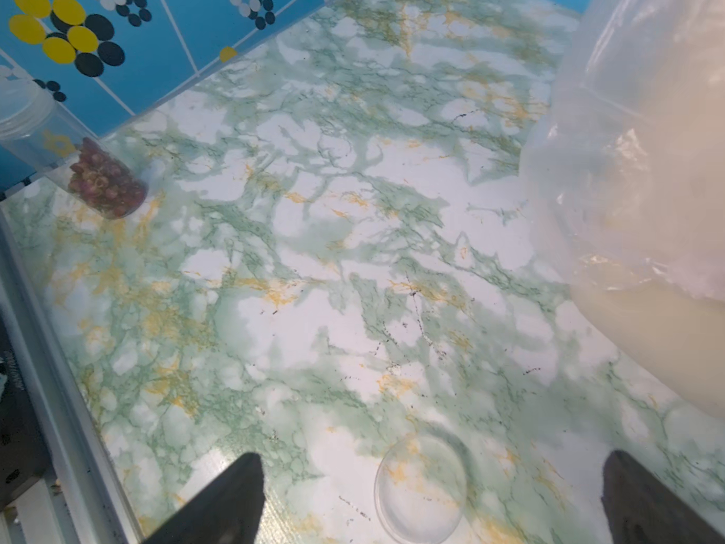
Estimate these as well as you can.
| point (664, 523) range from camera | 5.7 centimeters |
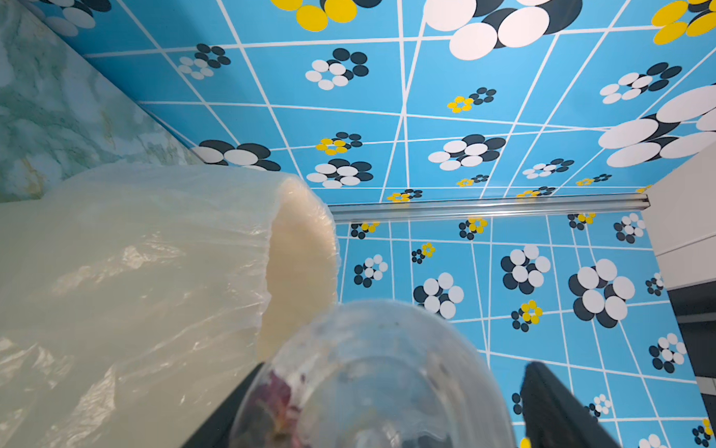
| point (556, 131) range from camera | 54.0 centimeters |
